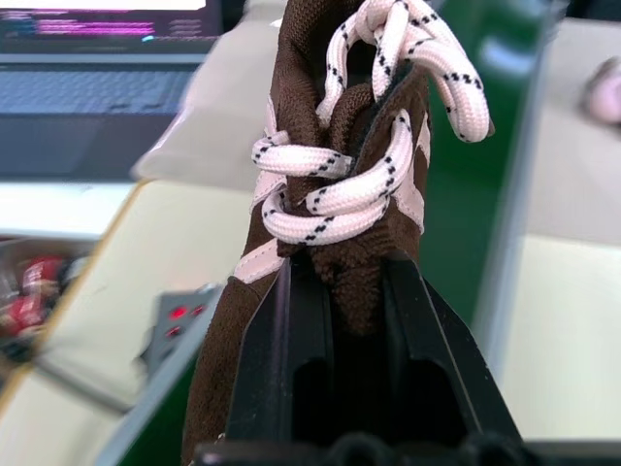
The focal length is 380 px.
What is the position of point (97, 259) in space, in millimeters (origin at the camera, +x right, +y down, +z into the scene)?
(-132, 16, 236)

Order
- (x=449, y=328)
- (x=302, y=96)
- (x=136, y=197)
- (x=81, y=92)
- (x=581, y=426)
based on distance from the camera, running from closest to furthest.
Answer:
(x=449, y=328)
(x=302, y=96)
(x=581, y=426)
(x=136, y=197)
(x=81, y=92)

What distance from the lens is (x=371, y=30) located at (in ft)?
0.27

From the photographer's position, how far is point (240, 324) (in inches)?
3.54

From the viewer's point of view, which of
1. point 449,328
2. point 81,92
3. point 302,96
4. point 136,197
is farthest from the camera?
point 81,92

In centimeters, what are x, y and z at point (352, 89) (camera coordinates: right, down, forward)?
(0.9, -3.1, 8.1)

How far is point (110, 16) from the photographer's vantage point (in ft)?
1.51

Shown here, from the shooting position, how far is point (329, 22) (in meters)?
0.09

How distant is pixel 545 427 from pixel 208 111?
29.6 cm

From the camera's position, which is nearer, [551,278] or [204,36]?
[551,278]

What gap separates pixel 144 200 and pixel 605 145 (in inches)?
14.05

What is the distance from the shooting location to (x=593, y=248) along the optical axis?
23.6cm

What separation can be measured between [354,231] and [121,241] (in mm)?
203

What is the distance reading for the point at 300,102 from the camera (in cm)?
8.3

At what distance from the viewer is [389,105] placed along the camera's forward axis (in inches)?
2.93

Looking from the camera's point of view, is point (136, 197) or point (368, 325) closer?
point (368, 325)

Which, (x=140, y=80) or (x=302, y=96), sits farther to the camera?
(x=140, y=80)

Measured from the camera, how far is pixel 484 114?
0.237 ft

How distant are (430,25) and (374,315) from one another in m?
0.06

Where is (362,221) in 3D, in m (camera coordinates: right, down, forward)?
(0.010, -0.002, 0.070)

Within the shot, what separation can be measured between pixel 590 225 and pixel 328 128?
0.25 metres

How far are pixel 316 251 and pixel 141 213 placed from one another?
0.20m

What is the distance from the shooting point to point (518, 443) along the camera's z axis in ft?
0.16
